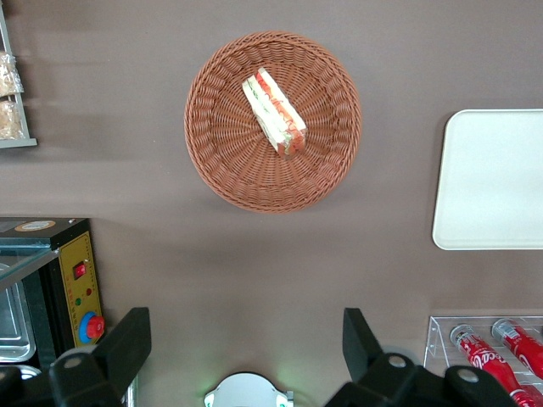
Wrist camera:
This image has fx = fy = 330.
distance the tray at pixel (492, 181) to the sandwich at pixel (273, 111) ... 43.4 cm
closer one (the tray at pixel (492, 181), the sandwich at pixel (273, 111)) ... The sandwich
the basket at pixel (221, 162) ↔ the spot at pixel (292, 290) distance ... 29.4 cm
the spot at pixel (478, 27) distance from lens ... 54.6 cm
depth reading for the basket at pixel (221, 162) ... 59.7 cm
